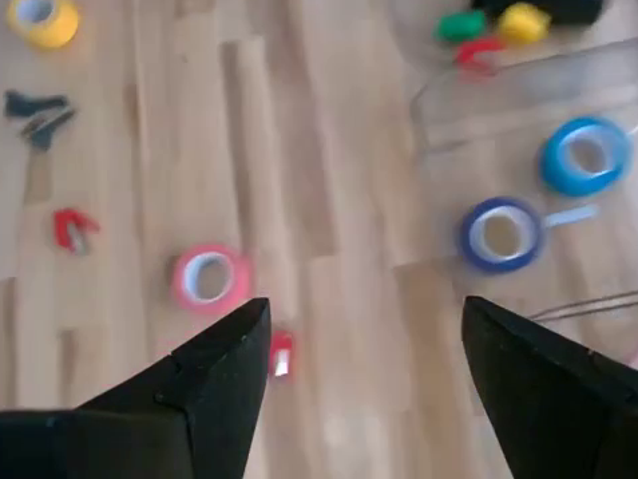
From where this photo was taken, how far away is the pink roll located at 207,277?

About 39.7 cm.

Checking: how far is the spot at pixel 241,107 from my camera right now?

About 42.5 cm.

Compute the depth of the spot at pixel 357,167 in camera coordinates.

About 39.9 cm.

Report the depth value at the spot at pixel 294,292.

About 38.5 cm.

Report the depth value at the spot at pixel 344,365.

About 36.7 cm.

